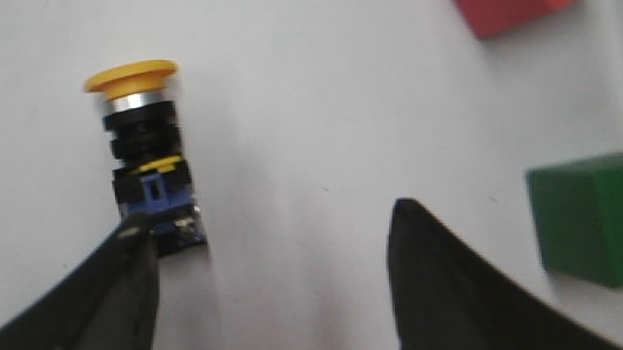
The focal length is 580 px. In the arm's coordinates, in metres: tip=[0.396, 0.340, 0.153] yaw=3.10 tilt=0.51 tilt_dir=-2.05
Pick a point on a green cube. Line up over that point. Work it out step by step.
Green cube: pixel (589, 203)
Going straight down, the gripper lands at: (208, 199)
Gap right in the image ≈ 0.151 m
Gap up in the image ≈ -0.004 m
Image right, in the arm's axes = (cos(yaw), sin(yaw)) = (cos(3.10), sin(3.10)) = (-0.999, 0.042)
Image up, in the arm's axes = (-sin(yaw), cos(yaw)) = (-0.042, -0.999)
Move = gap right × image right + gap up × image up = 0.151 × (-0.999, 0.042) + (-0.004) × (-0.042, -0.999) = (-0.151, 0.010) m
Target = tip + move = (0.396, 0.340) + (-0.151, 0.010) = (0.245, 0.350) m
Distance to move = √((-0.151)² + 0.010²) = 0.151 m
Lined up already (within 0.02 m)? 0.151 ≥ 0.02, so no
